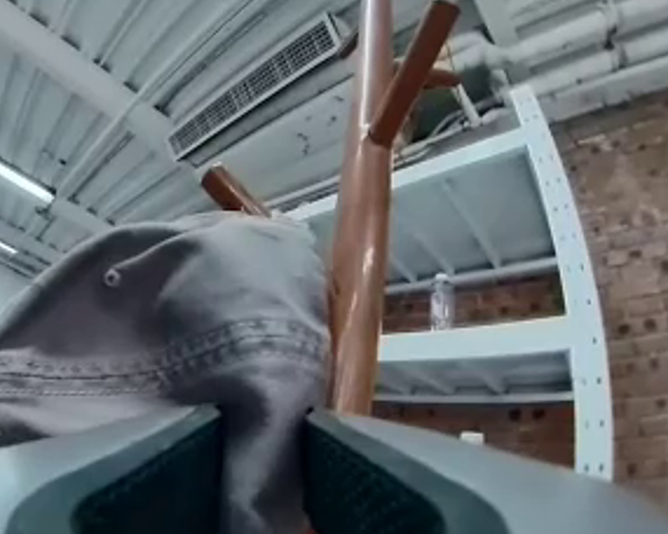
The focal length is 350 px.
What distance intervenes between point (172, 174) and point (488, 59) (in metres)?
2.318

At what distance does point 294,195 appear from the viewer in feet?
6.696

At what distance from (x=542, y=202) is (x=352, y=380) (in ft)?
3.123

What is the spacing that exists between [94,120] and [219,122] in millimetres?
1208

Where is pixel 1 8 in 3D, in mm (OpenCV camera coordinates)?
(-1789, -1461, 1118)

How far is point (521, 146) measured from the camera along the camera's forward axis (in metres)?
0.715

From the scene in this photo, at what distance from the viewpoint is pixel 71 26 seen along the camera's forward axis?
1.390 meters

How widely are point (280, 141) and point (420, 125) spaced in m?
0.716

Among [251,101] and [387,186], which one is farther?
[251,101]

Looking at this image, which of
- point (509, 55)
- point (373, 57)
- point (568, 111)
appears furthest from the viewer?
point (568, 111)

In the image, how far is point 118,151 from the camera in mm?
2327

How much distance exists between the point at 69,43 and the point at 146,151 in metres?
0.963

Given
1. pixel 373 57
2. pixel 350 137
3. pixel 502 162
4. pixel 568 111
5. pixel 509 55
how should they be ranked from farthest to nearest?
pixel 568 111
pixel 509 55
pixel 502 162
pixel 373 57
pixel 350 137

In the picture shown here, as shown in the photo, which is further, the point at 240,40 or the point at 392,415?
the point at 240,40

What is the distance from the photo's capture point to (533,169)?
798 millimetres

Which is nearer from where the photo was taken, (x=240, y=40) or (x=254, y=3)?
(x=254, y=3)

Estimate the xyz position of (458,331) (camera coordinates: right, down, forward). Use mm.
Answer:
(224, 116, 638)

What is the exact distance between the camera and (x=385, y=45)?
27.7 centimetres

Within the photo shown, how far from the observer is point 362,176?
208 mm

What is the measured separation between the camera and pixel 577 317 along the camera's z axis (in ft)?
1.717

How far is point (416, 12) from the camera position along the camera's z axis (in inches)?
54.22

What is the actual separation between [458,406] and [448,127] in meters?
1.194

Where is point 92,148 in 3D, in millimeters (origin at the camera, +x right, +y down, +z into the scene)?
(-1614, -804, 1953)
